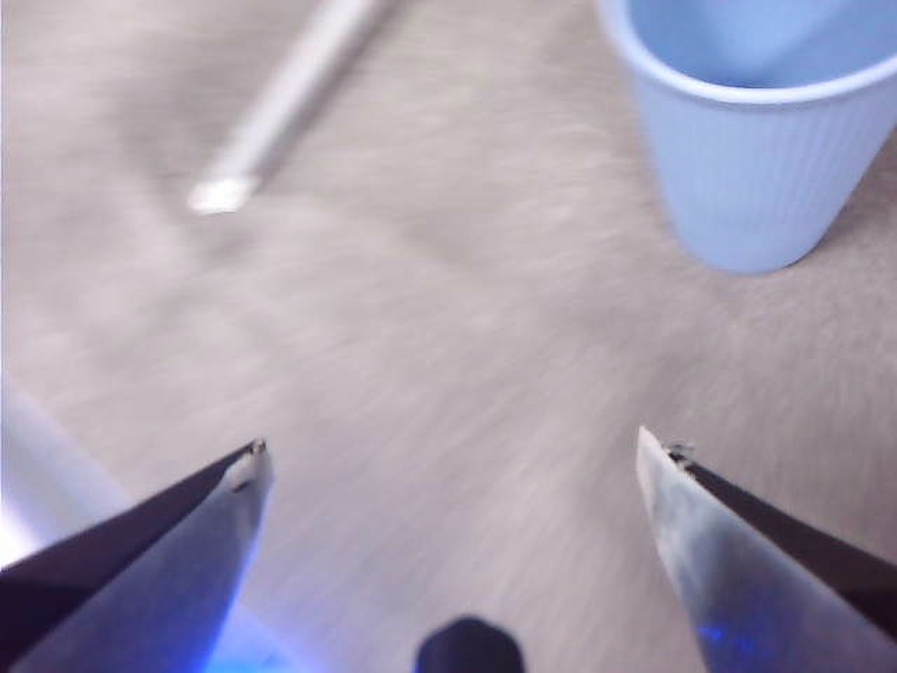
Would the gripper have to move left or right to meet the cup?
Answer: right
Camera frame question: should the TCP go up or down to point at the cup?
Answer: up
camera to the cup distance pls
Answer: ~15.2 centimetres
